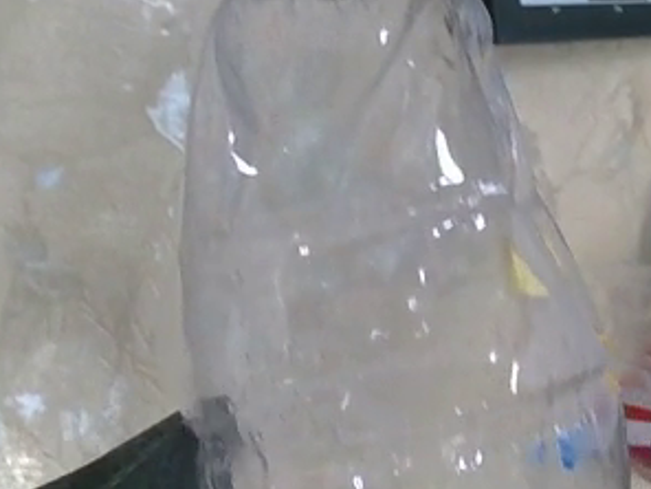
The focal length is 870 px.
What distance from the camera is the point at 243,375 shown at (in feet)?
0.367

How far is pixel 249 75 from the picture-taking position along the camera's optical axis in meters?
0.107

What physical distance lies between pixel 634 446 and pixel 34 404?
262mm

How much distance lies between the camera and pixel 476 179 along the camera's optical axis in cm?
10.9

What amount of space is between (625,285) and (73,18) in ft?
0.765

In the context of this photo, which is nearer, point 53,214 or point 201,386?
point 201,386

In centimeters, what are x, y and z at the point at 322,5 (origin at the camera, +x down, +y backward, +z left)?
(-2.9, -10.8, 0.0)

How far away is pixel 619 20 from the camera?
1.228 feet

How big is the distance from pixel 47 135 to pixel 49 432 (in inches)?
3.92

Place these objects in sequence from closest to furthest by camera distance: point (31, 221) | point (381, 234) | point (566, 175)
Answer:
point (381, 234) → point (31, 221) → point (566, 175)

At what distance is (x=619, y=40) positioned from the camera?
0.402 meters

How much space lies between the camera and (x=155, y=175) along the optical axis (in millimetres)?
316

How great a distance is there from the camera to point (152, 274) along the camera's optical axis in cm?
31.8

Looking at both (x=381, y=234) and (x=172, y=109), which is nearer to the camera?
(x=381, y=234)

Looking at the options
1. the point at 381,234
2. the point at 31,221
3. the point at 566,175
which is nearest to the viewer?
the point at 381,234

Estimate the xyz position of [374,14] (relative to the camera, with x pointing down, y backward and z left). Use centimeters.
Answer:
(-2.8, -10.7, -0.6)

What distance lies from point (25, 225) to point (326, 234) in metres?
0.218

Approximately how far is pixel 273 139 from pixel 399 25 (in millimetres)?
21

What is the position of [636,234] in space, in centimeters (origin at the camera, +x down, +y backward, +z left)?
(-0.5, -41.5, -15.4)

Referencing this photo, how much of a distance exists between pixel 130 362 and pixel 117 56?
10.5cm

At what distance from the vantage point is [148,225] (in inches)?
12.44

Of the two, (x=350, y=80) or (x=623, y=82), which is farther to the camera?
(x=623, y=82)

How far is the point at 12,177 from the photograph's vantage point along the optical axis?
298 mm
